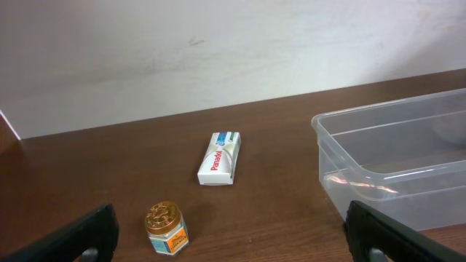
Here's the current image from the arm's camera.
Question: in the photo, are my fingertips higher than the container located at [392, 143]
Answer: No.

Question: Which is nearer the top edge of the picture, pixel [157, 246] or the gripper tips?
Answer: The gripper tips are closer to the top edge than pixel [157, 246].

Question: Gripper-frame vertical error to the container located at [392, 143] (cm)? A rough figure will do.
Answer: The gripper's vertical error to the container located at [392, 143], expressed in its own frame, is 9 centimetres down.

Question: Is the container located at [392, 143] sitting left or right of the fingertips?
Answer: Going by the photo, right.

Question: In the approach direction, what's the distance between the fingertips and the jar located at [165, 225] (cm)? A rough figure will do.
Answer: 11 centimetres more.

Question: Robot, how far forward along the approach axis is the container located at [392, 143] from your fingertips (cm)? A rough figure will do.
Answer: Close to 23 centimetres.

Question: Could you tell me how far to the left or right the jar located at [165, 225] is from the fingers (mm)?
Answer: Roughly 71 millimetres to the left for the jar located at [165, 225].

